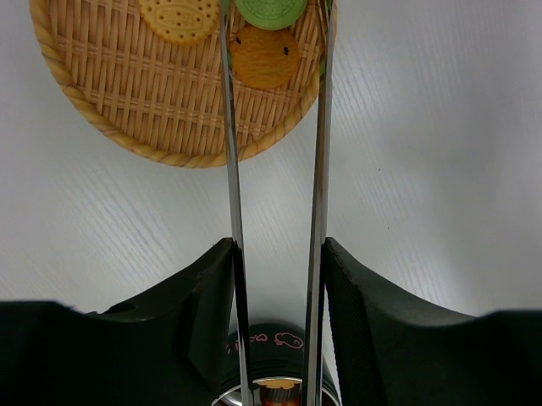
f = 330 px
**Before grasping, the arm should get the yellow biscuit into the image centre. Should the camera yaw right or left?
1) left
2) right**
1) left

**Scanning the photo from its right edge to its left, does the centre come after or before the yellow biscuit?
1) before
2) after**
1) before

